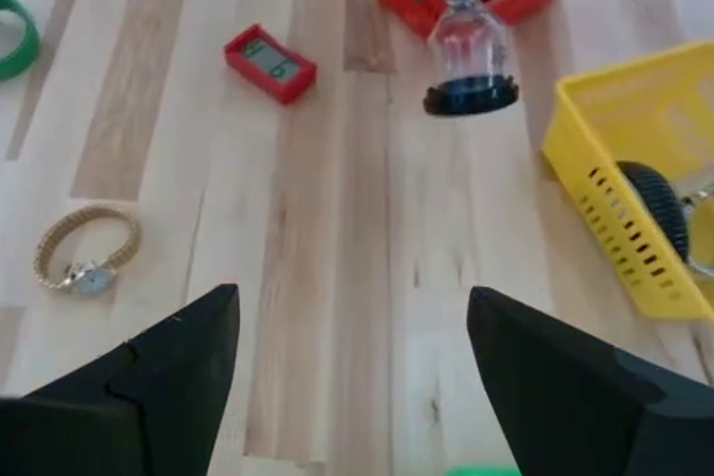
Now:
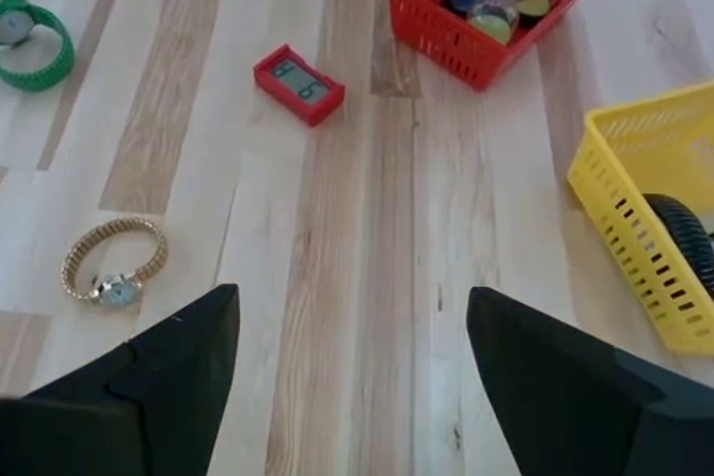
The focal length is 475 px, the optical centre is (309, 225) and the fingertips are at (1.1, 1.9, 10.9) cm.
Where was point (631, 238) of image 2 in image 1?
[605, 206]
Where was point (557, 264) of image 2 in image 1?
[533, 235]
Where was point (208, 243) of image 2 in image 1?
[181, 228]
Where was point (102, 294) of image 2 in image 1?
[75, 283]
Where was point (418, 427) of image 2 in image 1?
[396, 402]
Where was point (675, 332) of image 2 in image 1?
[649, 298]
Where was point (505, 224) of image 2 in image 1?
[481, 199]
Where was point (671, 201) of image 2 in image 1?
[643, 168]
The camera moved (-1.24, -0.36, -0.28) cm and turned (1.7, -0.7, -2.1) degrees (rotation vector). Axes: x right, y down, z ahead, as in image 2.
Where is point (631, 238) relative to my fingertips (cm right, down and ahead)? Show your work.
Same point in image 1: (605, 206)
Lens distortion: small
With the camera's turn undone = (605, 206) rotated by (-1.7, 0.7, 2.1) degrees = (613, 231)
Parallax in x = 613 - 631 = -18 px
Pixels from centre = 613 - 309 = 304 px
Depth = (focal length * move right - pixels from centre * move ahead) / parallax = (475 * (-1.24) - 304 * (-0.28)) / (-18) = (-589 - (-85.12)) / (-18) = -503.88 / (-18) = 28.0 cm
Right of the camera ≈ 19.2 cm
Down from the camera ≈ 0.7 cm
From the fingertips = (right, down, depth) - fingertips = (19.2, 0.7, 28.0) - (1.1, 1.9, 10.9) = (18.1, -1.2, 17.1) cm
Between the fingers? no
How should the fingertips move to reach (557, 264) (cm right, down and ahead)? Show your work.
Same point in image 1: (533, 235)
Lens distortion: small
With the camera's turn undone = (533, 235) rotated by (-1.7, 0.7, 2.1) degrees = (540, 258)
Parallax in x = 540 - 557 = -17 px
Pixels from centre = 540 - 309 = 231 px
Depth = (focal length * move right - pixels from centre * move ahead) / parallax = (475 * (-1.24) - 231 * (-0.28)) / (-17) = (-589 - (-64.68)) / (-17) = -524.32 / (-17) = 30.8 cm
Right of the camera = (x - centre x) * depth / focal length = (557 - 309) * 30.8 / 475 = 16.1 cm
Down from the camera = (y - centre y) * depth / focal length = (264 - 225) * 30.8 / 475 = 2.5 cm
From the fingertips = (right, down, depth) - fingertips = (16.1, 2.5, 30.8) - (1.1, 1.9, 10.9) = (15.0, 0.6, 19.9) cm
Between the fingers? no
